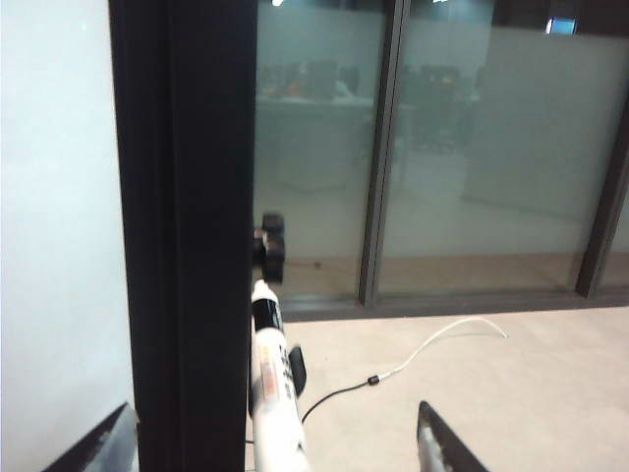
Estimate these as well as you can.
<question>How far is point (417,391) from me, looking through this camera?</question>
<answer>approximately 4.9 ft</answer>
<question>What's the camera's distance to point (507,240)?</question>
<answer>approximately 6.2 ft</answer>
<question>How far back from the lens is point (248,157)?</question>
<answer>approximately 0.4 ft</answer>
